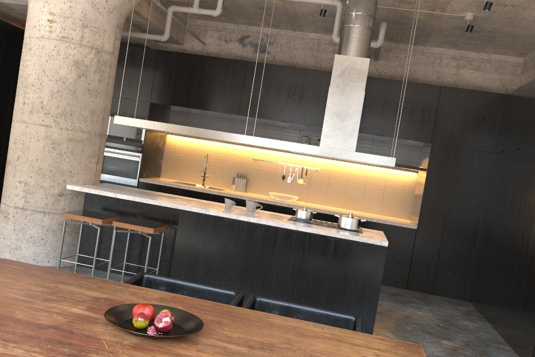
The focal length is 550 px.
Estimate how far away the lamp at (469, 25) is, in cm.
703.5
